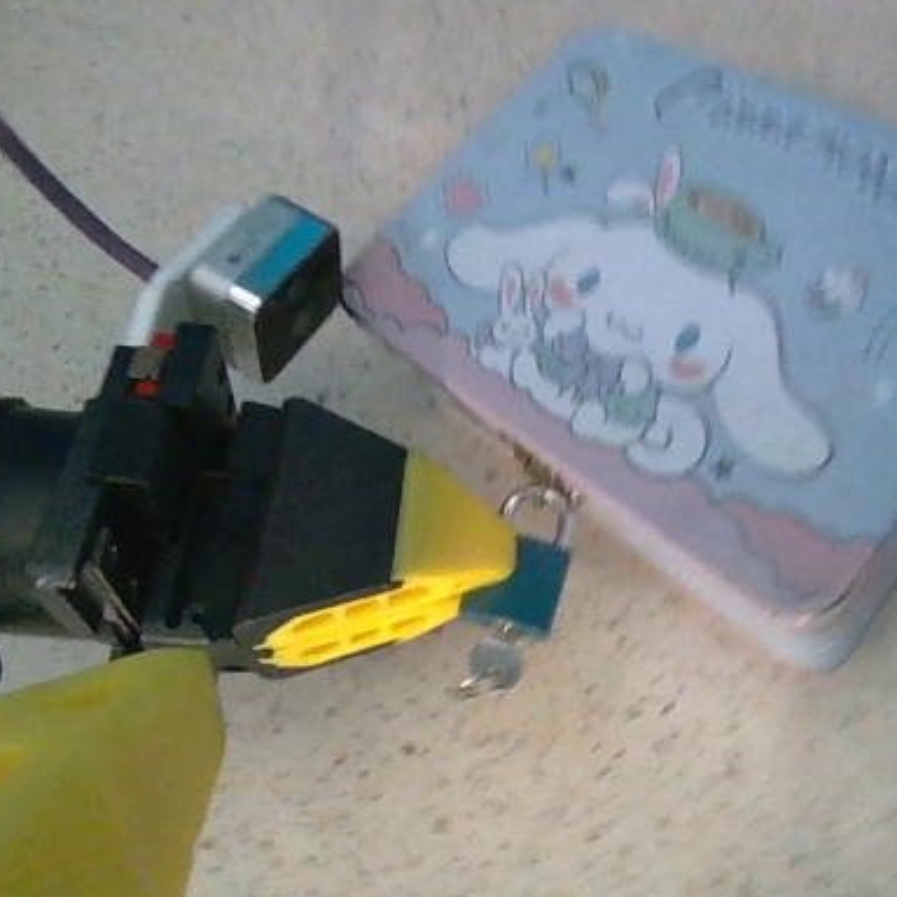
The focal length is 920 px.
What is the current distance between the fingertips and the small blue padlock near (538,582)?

about 14.7cm

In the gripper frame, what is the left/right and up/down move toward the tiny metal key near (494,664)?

left 2.6cm, down 13.1cm

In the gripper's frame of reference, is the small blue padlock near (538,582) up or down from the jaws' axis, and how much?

down 8.6cm

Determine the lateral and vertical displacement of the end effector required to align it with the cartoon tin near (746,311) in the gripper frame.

right 4.2cm, down 2.1cm

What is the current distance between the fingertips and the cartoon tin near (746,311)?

about 15.4cm

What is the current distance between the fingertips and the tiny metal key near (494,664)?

about 19.0cm

